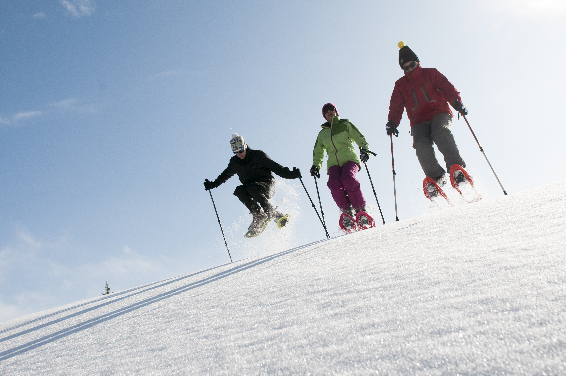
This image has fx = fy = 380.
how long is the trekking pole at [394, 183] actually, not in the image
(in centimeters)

110.2 cm

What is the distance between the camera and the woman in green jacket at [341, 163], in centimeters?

475.5 cm

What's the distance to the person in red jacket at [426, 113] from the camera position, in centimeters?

428.8 cm

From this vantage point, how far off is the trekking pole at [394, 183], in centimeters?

476.9 cm

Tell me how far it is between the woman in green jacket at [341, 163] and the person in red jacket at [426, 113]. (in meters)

1.135 m

